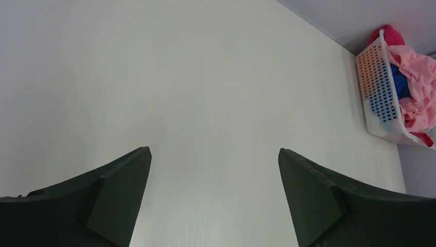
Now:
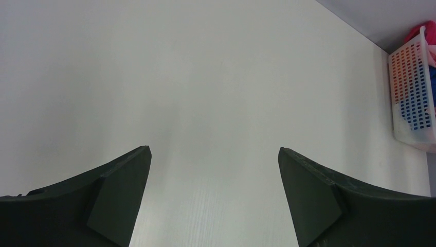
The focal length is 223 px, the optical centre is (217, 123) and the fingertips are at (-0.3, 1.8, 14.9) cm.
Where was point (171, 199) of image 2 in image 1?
[161, 204]
